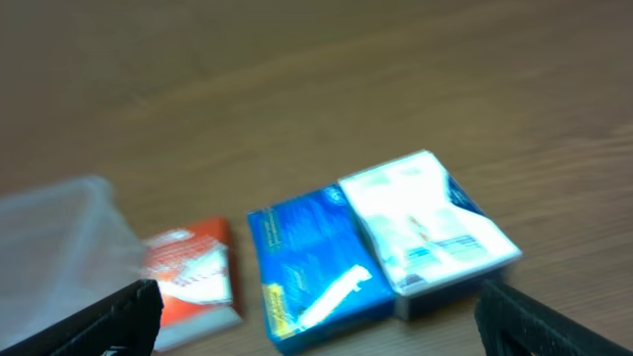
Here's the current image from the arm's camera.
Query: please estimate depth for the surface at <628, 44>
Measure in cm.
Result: 39.0
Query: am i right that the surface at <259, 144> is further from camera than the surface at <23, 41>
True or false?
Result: false
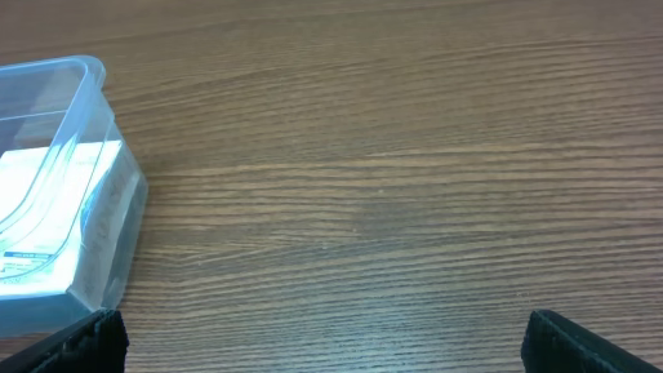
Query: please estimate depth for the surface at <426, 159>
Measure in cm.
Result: 29.3
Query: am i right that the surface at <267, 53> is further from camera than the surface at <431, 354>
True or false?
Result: true
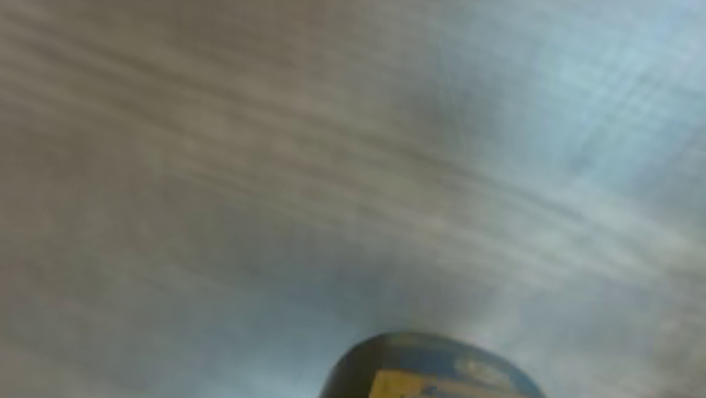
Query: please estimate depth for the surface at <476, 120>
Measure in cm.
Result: 22.4
